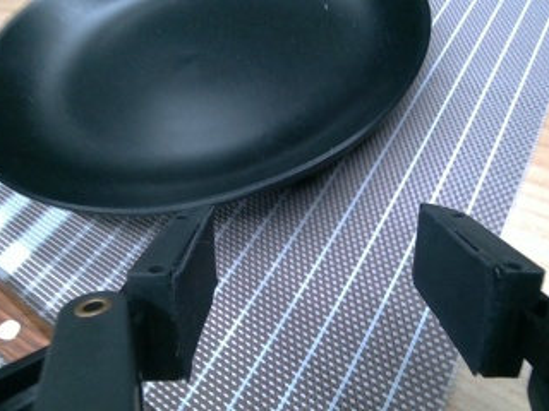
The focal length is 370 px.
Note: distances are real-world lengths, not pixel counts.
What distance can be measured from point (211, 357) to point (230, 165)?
0.072m

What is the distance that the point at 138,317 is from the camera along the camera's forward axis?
2.64 inches

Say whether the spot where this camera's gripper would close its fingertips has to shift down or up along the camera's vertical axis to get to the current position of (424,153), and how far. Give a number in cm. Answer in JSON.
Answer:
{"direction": "up", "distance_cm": 2.8}

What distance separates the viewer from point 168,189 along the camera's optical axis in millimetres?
140

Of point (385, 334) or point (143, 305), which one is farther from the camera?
point (385, 334)

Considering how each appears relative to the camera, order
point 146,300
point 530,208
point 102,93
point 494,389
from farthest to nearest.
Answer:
point 102,93 > point 530,208 > point 494,389 > point 146,300

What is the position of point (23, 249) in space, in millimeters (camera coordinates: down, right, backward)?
(18, -101, -152)

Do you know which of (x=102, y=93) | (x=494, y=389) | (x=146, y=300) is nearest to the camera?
(x=146, y=300)

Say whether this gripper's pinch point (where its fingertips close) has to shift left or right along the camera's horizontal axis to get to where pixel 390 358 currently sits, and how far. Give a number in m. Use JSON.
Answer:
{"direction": "right", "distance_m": 0.023}

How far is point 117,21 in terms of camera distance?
222 millimetres

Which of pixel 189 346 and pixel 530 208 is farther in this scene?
pixel 530 208

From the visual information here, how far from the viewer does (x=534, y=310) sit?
6.6 cm

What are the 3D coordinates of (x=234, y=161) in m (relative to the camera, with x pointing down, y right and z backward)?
(-0.018, -0.016, -0.153)

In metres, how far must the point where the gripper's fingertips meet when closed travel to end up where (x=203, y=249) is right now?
0.038

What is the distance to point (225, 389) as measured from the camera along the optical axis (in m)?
0.113

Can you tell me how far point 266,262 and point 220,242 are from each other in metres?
0.020

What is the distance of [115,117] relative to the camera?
7.09 inches

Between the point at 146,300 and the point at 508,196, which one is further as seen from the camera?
the point at 508,196

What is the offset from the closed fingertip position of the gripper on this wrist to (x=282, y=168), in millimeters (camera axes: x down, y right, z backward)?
(-19, -9, -15)

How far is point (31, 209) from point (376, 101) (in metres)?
0.152

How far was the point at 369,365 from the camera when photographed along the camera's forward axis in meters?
0.111

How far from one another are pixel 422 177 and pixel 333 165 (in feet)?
0.116

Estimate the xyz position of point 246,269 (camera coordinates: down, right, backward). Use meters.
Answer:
(0.023, -0.010, -0.134)

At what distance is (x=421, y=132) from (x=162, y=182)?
109 mm

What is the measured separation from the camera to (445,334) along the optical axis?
0.112 metres

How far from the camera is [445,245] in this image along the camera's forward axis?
80 mm

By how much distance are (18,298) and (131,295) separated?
0.312ft
